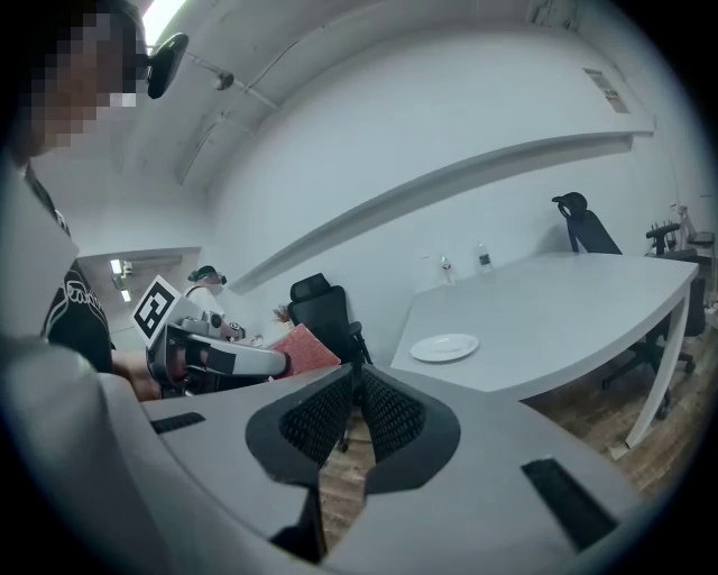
distance camera to the spot at pixel 506,234 ... 0.90 metres
shallower of the spot at pixel 252,271 and the spot at pixel 488,300 ... The spot at pixel 488,300
proximity winner the spot at pixel 313,311 vs the spot at pixel 251,267 ... The spot at pixel 313,311
the spot at pixel 283,156 camera depth ... 1.29 metres
true distance the spot at pixel 488,300 to the spot at pixel 251,267 ... 1.98 metres
the spot at pixel 286,245 distance to camera ... 1.41 metres
